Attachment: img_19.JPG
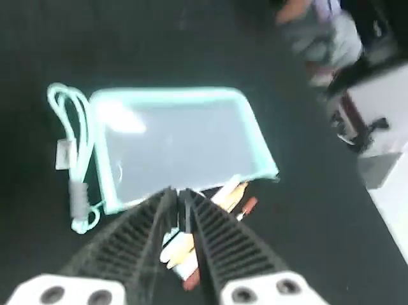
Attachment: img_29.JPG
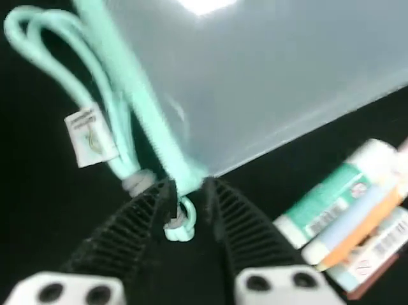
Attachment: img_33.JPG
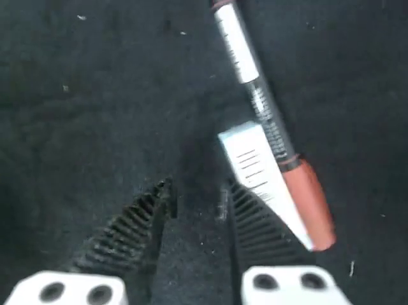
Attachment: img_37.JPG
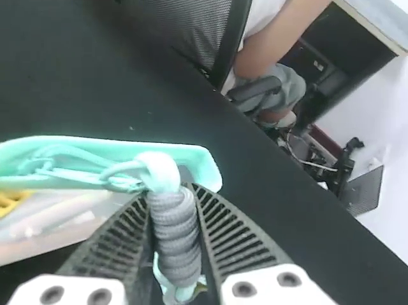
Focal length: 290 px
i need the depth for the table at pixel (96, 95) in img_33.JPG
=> I'd say 13.4 centimeters.
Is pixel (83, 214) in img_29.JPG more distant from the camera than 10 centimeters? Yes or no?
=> Yes
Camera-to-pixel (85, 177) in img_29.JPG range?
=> 17.1 centimeters, roughly.
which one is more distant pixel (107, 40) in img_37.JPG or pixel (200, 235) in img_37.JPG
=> Pixel (107, 40) in img_37.JPG is deeper.
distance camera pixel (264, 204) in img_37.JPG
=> 40.8 centimeters, roughly.
